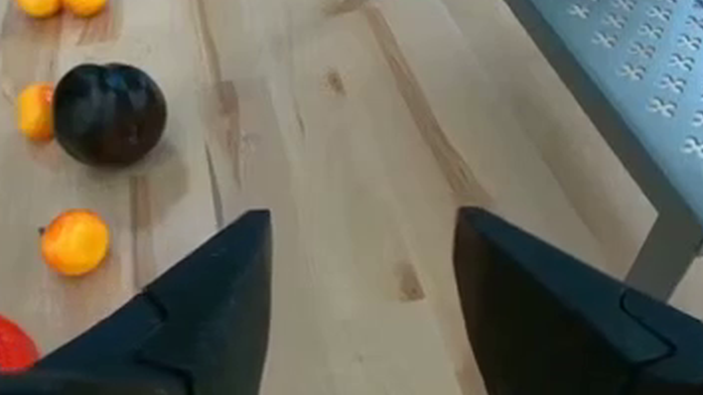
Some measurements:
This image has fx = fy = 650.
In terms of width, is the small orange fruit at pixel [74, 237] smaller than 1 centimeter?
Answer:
no
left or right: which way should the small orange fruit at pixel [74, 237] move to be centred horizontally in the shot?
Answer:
right
